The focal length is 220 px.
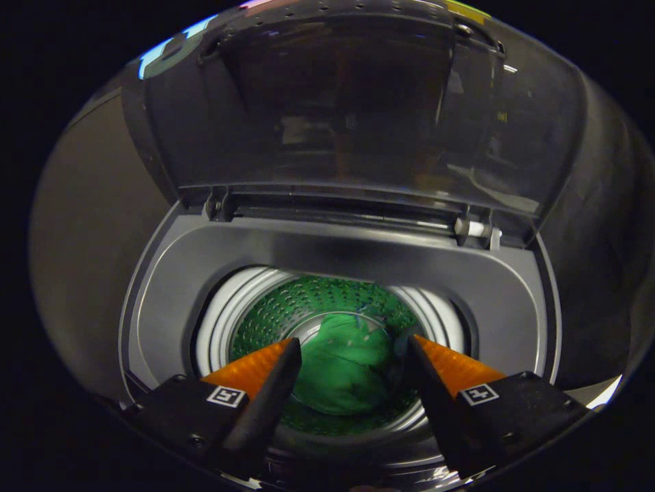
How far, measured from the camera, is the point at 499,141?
0.398ft

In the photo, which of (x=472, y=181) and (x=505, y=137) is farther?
(x=472, y=181)

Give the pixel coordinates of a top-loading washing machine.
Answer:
(507, 301)

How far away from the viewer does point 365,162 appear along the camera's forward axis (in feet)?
0.589

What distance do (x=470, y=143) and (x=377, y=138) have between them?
8.1 cm

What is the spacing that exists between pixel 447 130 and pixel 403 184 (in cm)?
7.3

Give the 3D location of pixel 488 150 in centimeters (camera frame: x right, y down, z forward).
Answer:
(13.4, -9.7, 13.3)

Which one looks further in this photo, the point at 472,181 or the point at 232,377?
the point at 472,181

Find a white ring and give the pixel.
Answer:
(213, 321)

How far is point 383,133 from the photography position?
0.155 m

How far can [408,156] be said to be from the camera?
0.541ft

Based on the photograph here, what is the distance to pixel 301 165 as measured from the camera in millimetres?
195

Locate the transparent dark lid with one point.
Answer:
(357,116)

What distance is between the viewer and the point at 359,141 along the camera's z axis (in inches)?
6.51

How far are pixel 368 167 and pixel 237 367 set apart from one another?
20.1cm

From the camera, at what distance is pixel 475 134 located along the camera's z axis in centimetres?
12.7

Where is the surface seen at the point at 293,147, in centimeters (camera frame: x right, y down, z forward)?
(-3.4, -10.3, 18.3)

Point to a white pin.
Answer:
[476, 229]

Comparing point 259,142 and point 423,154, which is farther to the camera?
point 259,142

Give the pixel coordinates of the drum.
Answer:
[268,314]

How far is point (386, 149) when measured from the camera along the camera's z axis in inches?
6.51

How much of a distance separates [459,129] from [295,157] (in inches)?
5.85
